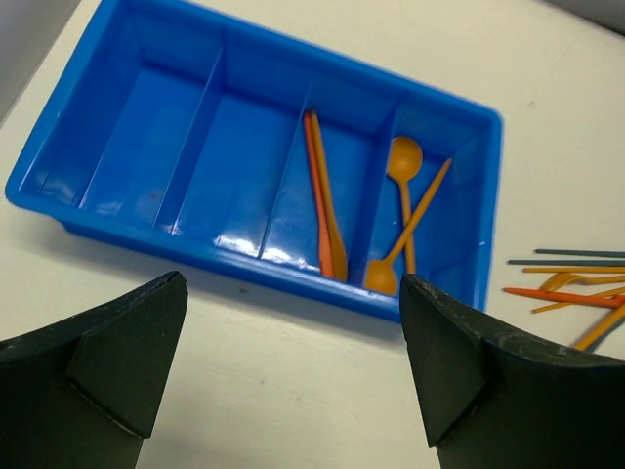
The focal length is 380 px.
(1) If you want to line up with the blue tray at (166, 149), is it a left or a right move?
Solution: Left.
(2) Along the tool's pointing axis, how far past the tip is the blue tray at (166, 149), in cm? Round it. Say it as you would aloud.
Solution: Twenty-one centimetres.
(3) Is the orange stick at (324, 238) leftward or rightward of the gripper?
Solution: Right.
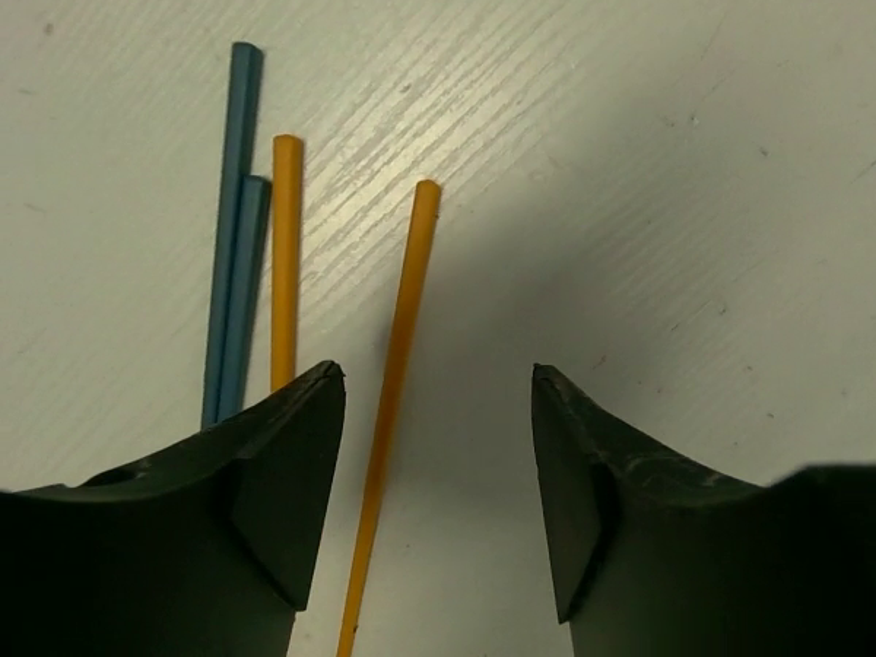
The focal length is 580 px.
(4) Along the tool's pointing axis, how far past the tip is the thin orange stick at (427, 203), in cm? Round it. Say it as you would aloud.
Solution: Five centimetres.
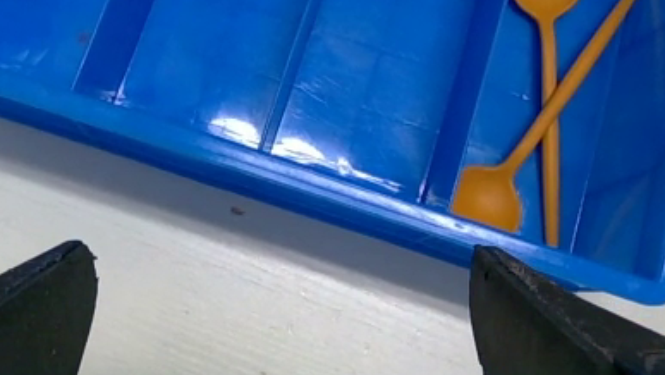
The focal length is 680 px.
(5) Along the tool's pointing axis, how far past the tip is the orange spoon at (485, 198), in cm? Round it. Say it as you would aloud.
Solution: Twelve centimetres.
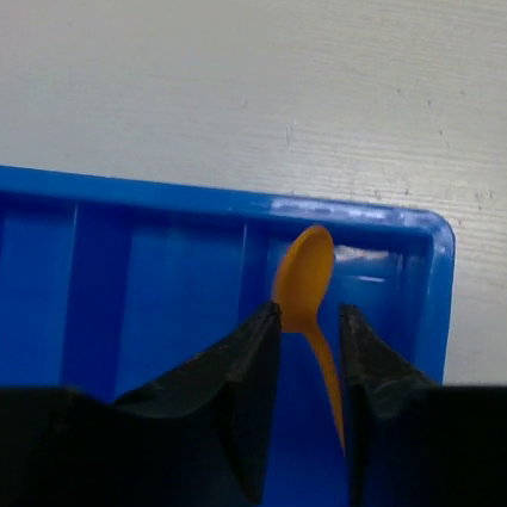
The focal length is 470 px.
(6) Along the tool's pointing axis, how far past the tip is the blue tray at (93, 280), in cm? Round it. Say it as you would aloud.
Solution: Six centimetres.
